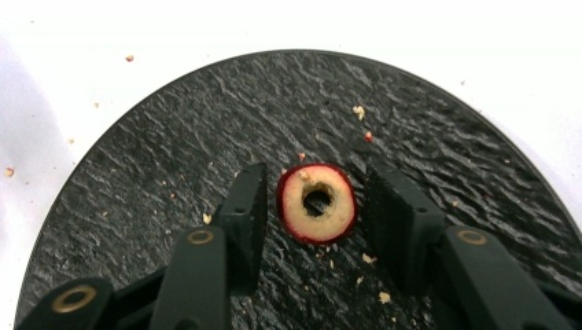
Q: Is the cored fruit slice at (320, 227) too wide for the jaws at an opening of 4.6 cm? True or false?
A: False.
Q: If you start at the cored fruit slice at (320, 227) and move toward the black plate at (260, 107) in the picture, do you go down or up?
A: Up.
